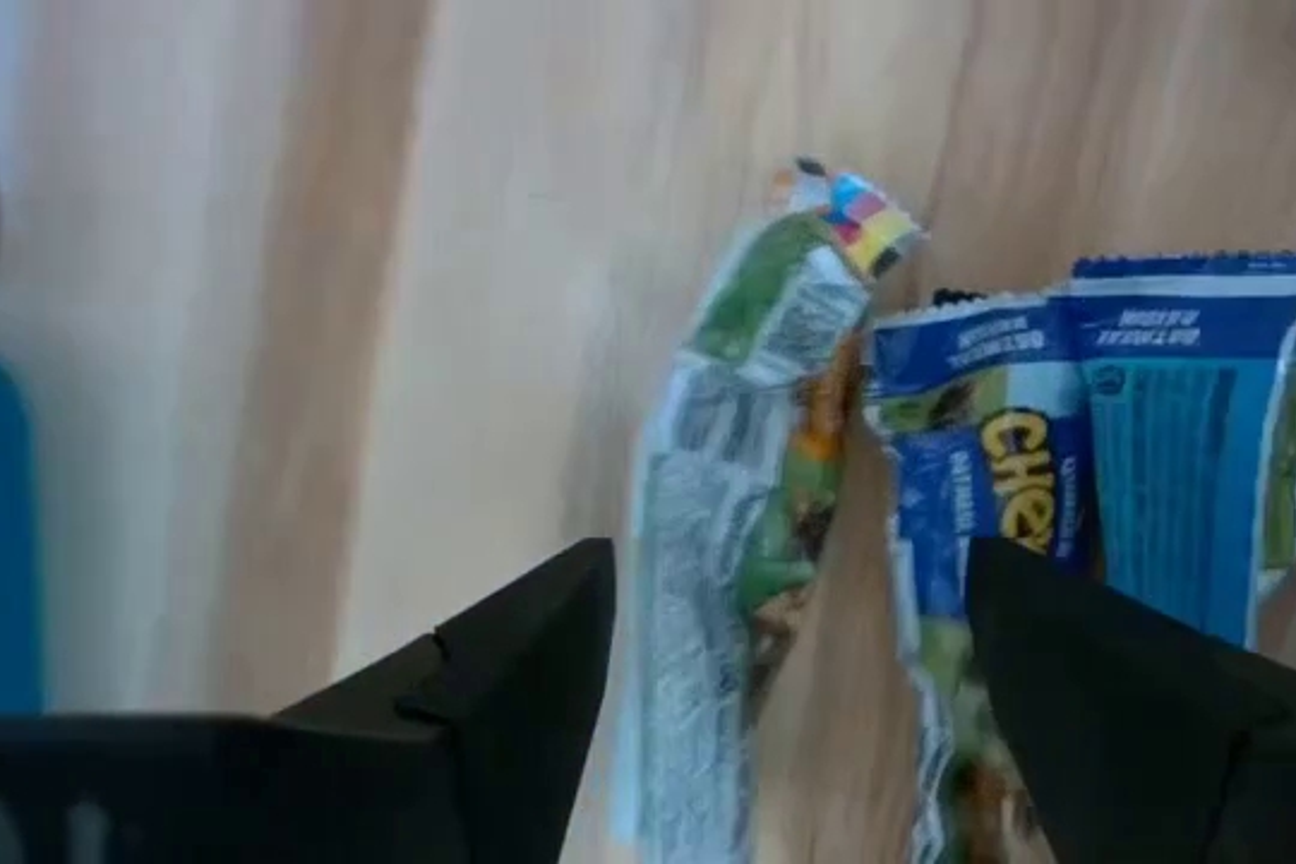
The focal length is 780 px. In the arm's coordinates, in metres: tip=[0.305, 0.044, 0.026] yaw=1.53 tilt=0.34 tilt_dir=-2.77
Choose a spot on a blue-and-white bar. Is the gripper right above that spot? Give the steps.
Blue-and-white bar: pixel (985, 490)
Where the gripper would land: (806, 540)
Gap right in the picture ~ 0.030 m
Gap up in the picture ~ 0.009 m
Picture right, in the arm's axes = (cos(yaw), sin(yaw)) = (cos(1.53), sin(1.53)) = (0.041, 0.999)
Picture up, in the arm's axes = (-sin(yaw), cos(yaw)) = (-0.999, 0.041)
Move = gap right * picture right + gap up * picture up = 0.030 * (0.041, 0.999) + 0.009 * (-0.999, 0.041) = (-0.008, 0.030) m
Goal = tip + move = (0.305, 0.044) + (-0.008, 0.030) = (0.297, 0.074) m
Length of the move = sqrt((-0.008)**2 + 0.030**2) = 0.031 m
Lined up (within 0.02 m)? 0.031 >= 0.02, so no
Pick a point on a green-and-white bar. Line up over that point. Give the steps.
Green-and-white bar: pixel (733, 457)
Where the gripper would land: (806, 540)
Gap right in the picture ~ -0.012 m
Gap up in the picture ~ 0.015 m
Picture right, in the arm's axes = (cos(yaw), sin(yaw)) = (cos(1.53), sin(1.53)) = (0.041, 0.999)
Picture up, in the arm's axes = (-sin(yaw), cos(yaw)) = (-0.999, 0.041)
Move = gap right * picture right + gap up * picture up = -0.012 * (0.041, 0.999) + 0.015 * (-0.999, 0.041) = (-0.015, -0.011) m
Goal = tip + move = (0.305, 0.044) + (-0.015, -0.011) = (0.290, 0.033) m
Length of the move = sqrt((-0.015)**2 + (-0.011)**2) = 0.019 m
Lined up before the move (within 0.02 m)? 0.019 < 0.02, so yes
